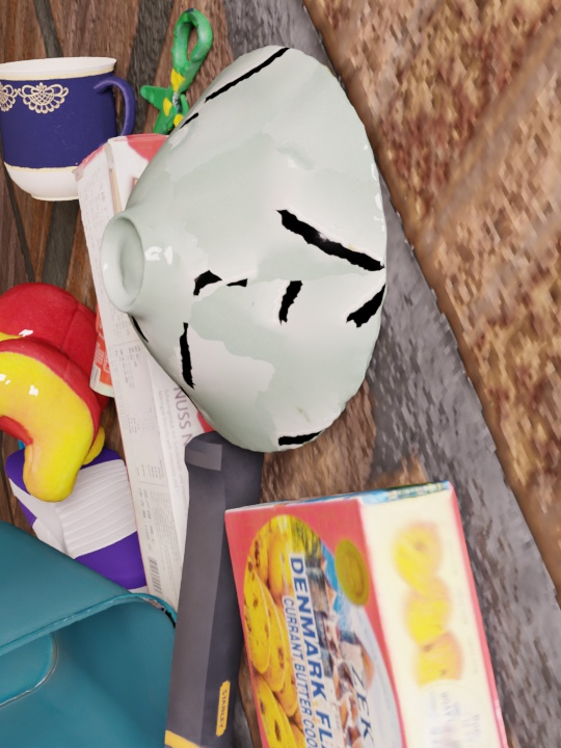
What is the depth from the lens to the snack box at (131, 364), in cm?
56.0
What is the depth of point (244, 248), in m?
0.37
